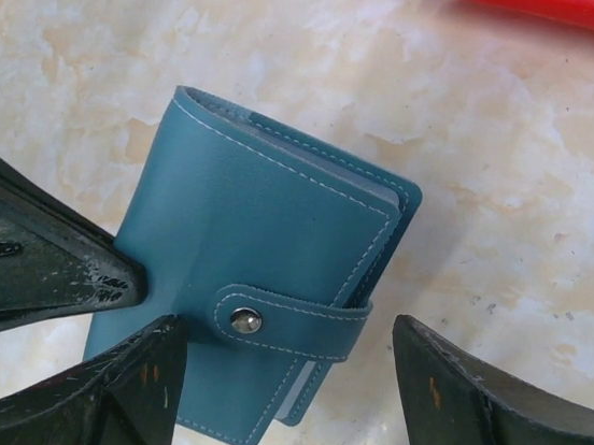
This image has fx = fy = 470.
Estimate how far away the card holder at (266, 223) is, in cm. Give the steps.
Physical size ≈ 8.0 cm
Opposite edges: (121, 224), (358, 331)
Size in pixels = √((358 - 121)² + (331 - 224)²) = 260 px
Distance from the camera = focal length · physical size / size in pixels = 470 · 8.0 / 260 = 14.5 cm
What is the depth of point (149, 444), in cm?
10.9
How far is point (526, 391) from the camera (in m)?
0.087
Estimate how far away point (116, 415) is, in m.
0.090
